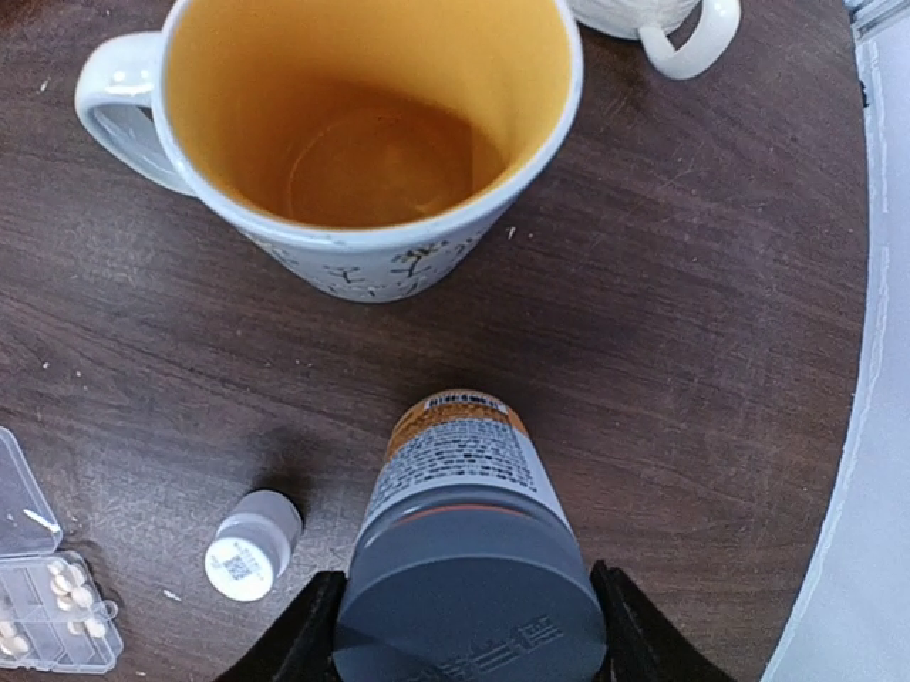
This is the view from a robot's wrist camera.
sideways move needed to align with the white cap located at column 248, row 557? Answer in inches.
left: 2.9 in

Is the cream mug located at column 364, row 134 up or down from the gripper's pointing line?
up

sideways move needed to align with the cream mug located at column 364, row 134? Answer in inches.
left: 1.7 in

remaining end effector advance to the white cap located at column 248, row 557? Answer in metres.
roughly 0.034 m

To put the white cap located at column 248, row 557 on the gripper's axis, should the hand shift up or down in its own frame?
down

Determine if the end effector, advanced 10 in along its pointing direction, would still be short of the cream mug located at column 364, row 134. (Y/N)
N

